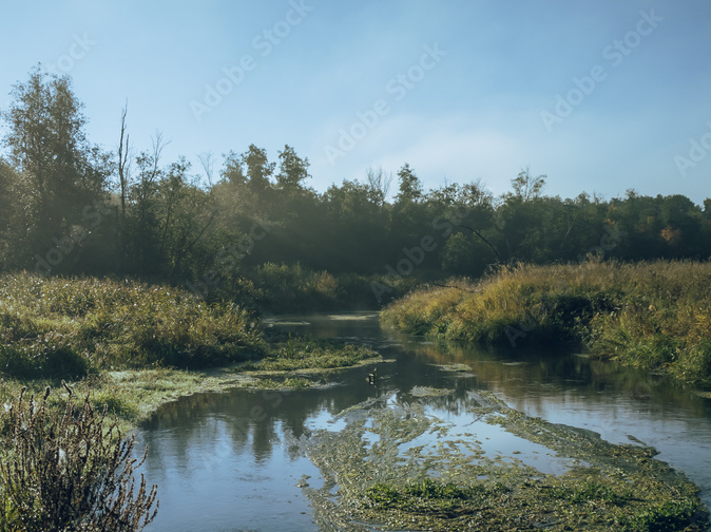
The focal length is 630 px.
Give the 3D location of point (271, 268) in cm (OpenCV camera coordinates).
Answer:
(-507, 19, 3752)

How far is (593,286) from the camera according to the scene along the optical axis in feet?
63.6

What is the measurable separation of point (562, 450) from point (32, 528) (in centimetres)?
630

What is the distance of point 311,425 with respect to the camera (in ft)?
28.6

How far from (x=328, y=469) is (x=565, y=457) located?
2.72 meters

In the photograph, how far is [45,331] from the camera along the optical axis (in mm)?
12982

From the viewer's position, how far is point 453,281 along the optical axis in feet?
87.3

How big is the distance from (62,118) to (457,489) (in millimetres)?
33027

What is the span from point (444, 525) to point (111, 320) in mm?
12169

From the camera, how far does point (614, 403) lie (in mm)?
10369

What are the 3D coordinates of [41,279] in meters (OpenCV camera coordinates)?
(-10.59, 0.44, 20.53)

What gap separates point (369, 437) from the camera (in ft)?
26.4

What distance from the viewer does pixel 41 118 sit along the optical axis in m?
32.4

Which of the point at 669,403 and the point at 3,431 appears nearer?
the point at 3,431

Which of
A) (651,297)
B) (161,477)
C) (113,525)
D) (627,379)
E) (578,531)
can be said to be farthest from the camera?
(651,297)

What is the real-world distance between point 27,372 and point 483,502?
341 inches

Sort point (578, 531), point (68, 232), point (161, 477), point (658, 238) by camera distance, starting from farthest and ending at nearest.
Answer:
point (658, 238)
point (68, 232)
point (161, 477)
point (578, 531)

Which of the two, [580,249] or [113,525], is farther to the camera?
[580,249]

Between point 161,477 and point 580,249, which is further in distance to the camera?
point 580,249

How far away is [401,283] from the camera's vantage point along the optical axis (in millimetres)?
39038

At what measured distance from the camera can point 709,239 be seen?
4604 centimetres

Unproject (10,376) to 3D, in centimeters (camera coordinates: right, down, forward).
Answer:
(-596, 190, 1034)

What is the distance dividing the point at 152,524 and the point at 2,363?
283 inches
